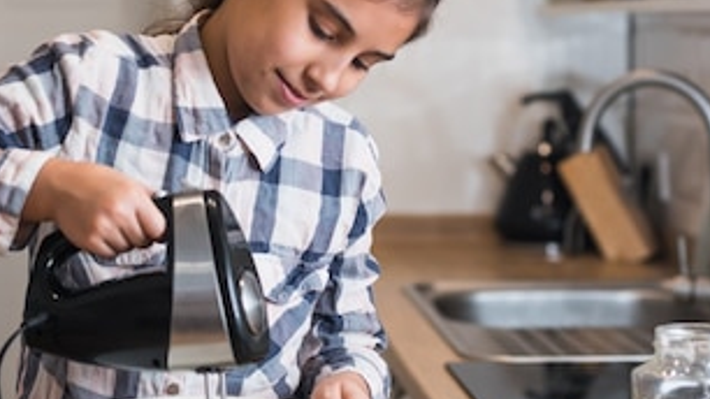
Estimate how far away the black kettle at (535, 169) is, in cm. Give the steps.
Endpoints: (560, 88), (527, 243)
True span ≈ 27.4 cm
Apparent span = √((560 − 527)² + (243 − 88)²) = 158 px
Focal length ≈ 1920 px
Distance = focal length × true span ÷ apparent span = 1920 × 27.4 ÷ 158 = 333.0 cm
